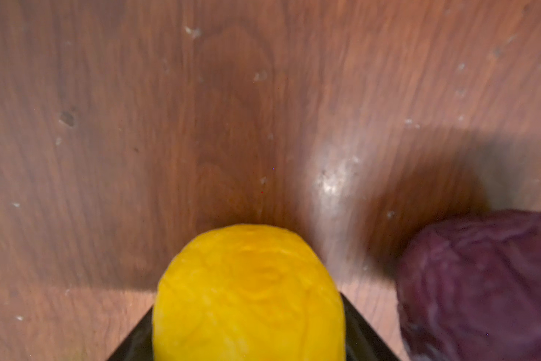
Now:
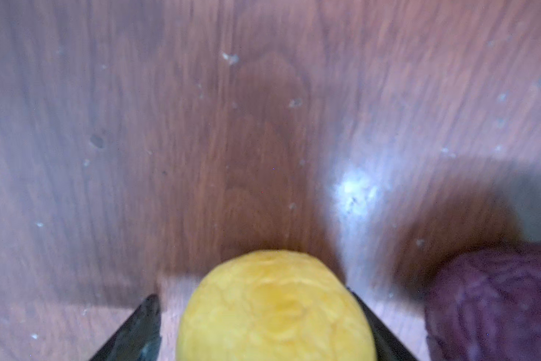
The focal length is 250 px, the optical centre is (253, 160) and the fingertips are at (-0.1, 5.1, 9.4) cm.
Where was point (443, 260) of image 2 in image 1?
[413, 231]
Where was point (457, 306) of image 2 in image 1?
[421, 271]
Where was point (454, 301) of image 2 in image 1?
[418, 267]
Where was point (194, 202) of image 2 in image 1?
[167, 179]
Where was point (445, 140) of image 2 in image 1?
[408, 111]
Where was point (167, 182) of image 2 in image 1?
[139, 159]
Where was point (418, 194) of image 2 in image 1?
[385, 166]
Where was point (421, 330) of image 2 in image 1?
[393, 301]
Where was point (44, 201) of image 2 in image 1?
[19, 181]
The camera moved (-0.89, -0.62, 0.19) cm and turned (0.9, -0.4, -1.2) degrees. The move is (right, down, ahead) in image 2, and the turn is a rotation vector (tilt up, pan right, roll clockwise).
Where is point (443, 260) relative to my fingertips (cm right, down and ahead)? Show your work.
Match in image 1: (413, 231)
Lens distortion: small
Corrected for the turn = (413, 231) rotated by (-0.9, 0.4, 1.2) degrees = (415, 239)
Disparity in x = 415 - 443 = -28 px
Pixels from centre = 415 - 253 = 162 px
Depth = (focal length * move right - pixels from centre * move ahead) / disparity = (250 * (-0.89) - 162 * 0.19) / (-28) = (-222.5 - 30.78) / (-28) = -253.28 / (-28) = 9.0 cm
Right of the camera ~ 6.9 cm
Down from the camera ~ 3.4 cm
Offset = (right, down, depth) - fingertips = (6.9, 3.4, 9.0) - (-0.1, 5.1, 9.4) = (7.0, -1.7, -0.4) cm
Is that point where the fingertips would close? no
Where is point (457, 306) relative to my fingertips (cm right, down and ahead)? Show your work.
Match in image 1: (421, 271)
Lens distortion: small
Corrected for the turn = (421, 271) rotated by (-0.9, 0.4, 1.2) degrees = (422, 280)
Disparity in x = 422 - 457 = -35 px
Pixels from centre = 422 - 253 = 169 px
Depth = (focal length * move right - pixels from centre * move ahead) / disparity = (250 * (-0.89) - 169 * 0.19) / (-35) = (-222.5 - 32.11) / (-35) = -254.61 / (-35) = 7.3 cm
Right of the camera ~ 6.0 cm
Down from the camera ~ 4.0 cm
Offset = (right, down, depth) - fingertips = (6.0, 4.0, 7.3) - (-0.1, 5.1, 9.4) = (6.1, -1.1, -2.1) cm
Is that point where the fingertips would close? no
